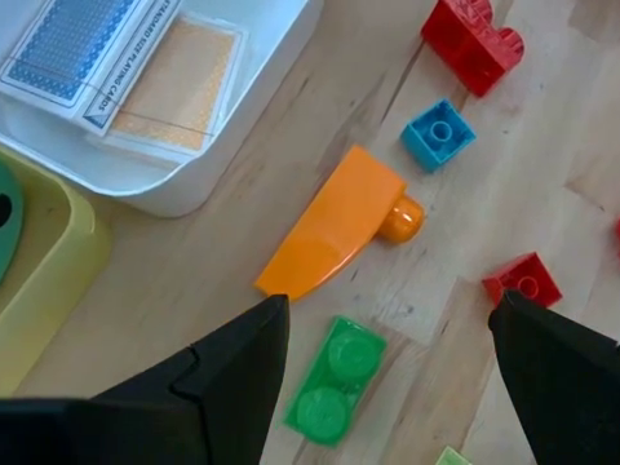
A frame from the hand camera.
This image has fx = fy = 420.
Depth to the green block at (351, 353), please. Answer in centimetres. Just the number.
21.1
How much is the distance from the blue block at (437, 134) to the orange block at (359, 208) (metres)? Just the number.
0.077
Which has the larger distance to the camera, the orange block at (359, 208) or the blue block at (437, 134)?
blue block
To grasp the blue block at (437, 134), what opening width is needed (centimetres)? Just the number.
3.7
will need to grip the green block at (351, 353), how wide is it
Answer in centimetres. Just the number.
2.9
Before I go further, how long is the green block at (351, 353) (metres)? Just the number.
0.060
